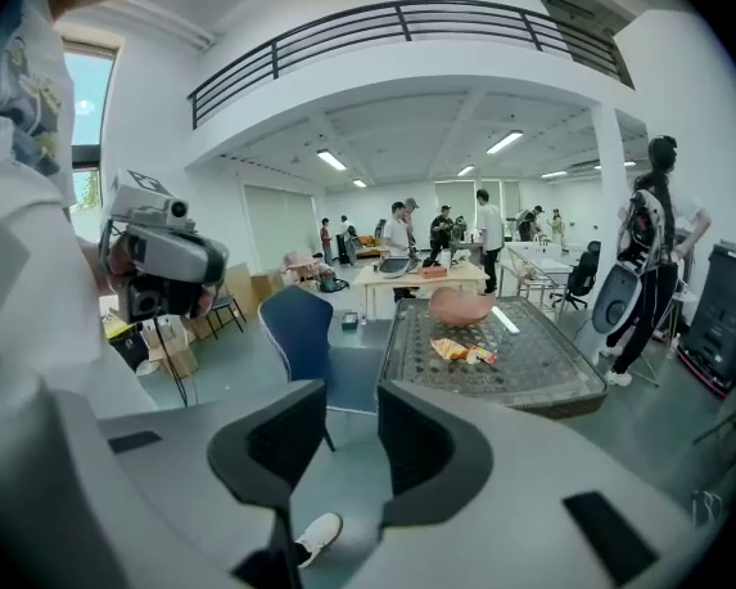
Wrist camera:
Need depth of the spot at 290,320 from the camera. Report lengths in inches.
28.9in
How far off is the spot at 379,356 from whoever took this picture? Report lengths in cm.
96.1cm
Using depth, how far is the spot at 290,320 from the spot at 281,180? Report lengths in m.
4.845m
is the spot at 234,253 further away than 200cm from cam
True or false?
true
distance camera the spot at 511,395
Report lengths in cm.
37.9cm
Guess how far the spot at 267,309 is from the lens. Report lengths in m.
0.662m
